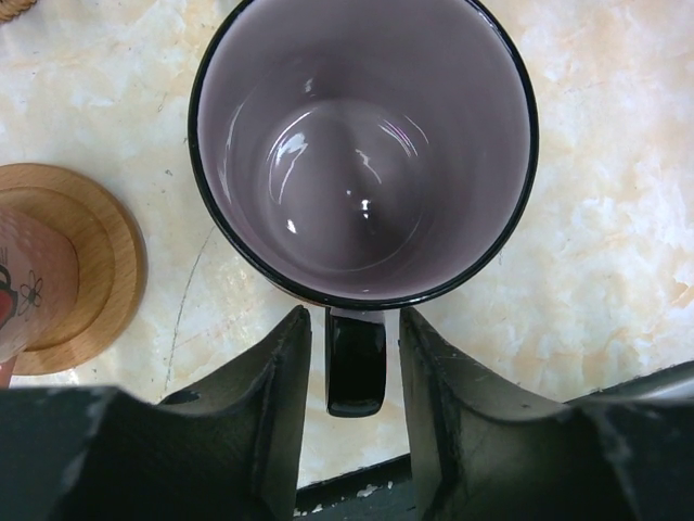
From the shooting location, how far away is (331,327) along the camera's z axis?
0.12 metres

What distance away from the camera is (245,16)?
101mm

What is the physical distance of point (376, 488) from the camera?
0.649 ft

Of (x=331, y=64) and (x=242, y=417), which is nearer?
(x=242, y=417)

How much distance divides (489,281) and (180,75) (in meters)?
0.17

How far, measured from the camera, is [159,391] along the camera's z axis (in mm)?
189

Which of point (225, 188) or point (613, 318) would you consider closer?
point (225, 188)

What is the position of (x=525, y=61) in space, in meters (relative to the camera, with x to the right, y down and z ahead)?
(0.087, -0.100, 0.211)

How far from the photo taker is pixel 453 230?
13.7cm

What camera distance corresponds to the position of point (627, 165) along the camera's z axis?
0.710 feet

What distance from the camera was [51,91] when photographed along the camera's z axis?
0.607 ft

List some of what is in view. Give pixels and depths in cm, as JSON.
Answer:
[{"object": "coaster", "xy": [92, 261], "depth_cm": 18.0}, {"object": "dark purplish cup", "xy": [363, 141], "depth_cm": 17.0}, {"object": "reddish-brown cup", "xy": [26, 288], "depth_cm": 12.9}]

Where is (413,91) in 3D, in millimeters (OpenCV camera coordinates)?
(21, -57, 143)

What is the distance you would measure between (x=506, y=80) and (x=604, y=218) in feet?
0.46

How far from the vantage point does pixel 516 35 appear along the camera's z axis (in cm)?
21.0

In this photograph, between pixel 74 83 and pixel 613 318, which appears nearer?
pixel 74 83

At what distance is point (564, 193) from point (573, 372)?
9.0 cm

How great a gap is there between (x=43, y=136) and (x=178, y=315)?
0.10 metres
